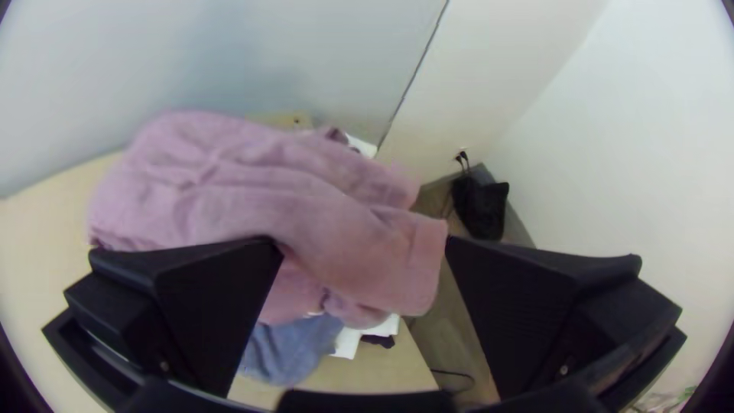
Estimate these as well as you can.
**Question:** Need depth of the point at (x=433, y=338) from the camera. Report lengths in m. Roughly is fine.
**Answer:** 1.09

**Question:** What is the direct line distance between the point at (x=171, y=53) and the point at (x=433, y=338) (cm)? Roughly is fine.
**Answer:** 141

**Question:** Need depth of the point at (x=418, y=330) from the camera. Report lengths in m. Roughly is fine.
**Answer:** 1.10

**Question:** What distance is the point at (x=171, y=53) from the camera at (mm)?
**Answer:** 256

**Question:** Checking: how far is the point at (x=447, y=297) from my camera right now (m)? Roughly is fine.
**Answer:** 1.23

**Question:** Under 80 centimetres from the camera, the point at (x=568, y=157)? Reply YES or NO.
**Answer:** NO

